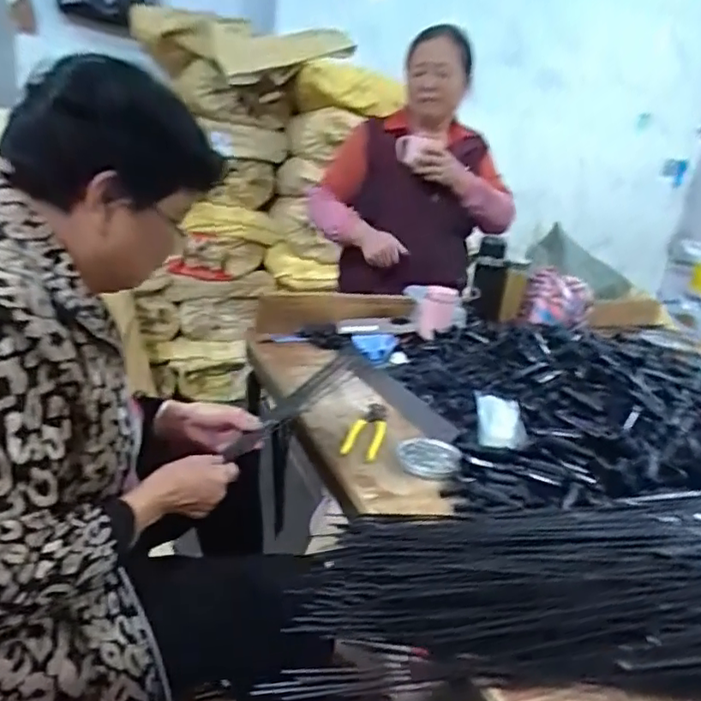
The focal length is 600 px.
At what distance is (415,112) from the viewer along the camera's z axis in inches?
59.60

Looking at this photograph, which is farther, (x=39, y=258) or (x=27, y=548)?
(x=39, y=258)

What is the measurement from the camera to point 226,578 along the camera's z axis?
0.766 m

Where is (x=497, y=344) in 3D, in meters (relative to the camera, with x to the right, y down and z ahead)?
(0.273, -0.012, 1.118)

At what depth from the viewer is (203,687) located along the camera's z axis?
124.9 centimetres

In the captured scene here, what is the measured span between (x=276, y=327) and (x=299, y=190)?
1.055m

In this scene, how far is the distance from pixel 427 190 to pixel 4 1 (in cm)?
192.0

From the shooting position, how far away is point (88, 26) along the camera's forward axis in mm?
2209

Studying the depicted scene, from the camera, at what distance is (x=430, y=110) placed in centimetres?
151.1

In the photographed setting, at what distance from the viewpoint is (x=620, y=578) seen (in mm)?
545

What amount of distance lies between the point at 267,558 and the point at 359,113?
66.39 inches

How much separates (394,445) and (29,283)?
1.646 feet

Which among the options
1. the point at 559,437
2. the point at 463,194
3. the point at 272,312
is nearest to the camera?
the point at 559,437

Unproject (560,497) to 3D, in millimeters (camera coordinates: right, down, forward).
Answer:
(261, 183, 748)

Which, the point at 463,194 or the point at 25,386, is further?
the point at 463,194

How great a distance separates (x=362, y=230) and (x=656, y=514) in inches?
37.85

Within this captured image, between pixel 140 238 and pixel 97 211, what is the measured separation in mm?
51

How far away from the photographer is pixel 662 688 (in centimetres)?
49.0

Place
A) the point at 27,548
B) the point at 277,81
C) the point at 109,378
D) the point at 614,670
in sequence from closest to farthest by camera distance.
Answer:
the point at 614,670 → the point at 27,548 → the point at 109,378 → the point at 277,81

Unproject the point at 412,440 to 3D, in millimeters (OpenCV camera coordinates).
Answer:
(89, 130, 864)

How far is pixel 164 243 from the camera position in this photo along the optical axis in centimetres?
68.7

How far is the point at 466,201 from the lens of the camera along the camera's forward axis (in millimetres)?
1479

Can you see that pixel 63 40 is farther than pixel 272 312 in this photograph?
Yes
